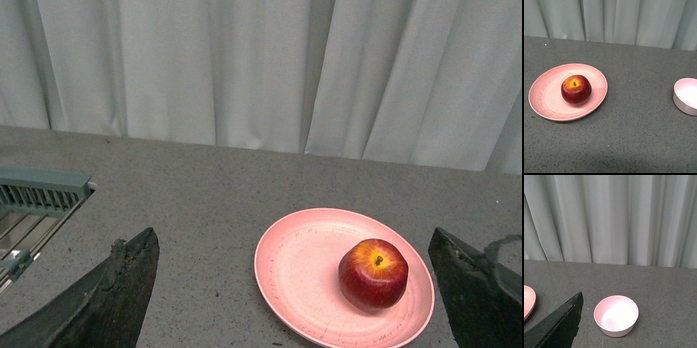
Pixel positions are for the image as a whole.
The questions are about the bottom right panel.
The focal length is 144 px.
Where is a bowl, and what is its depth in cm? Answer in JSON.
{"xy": [616, 315], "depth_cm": 43.4}
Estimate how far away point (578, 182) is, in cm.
52.9
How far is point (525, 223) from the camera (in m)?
0.606
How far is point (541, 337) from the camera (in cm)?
6.1
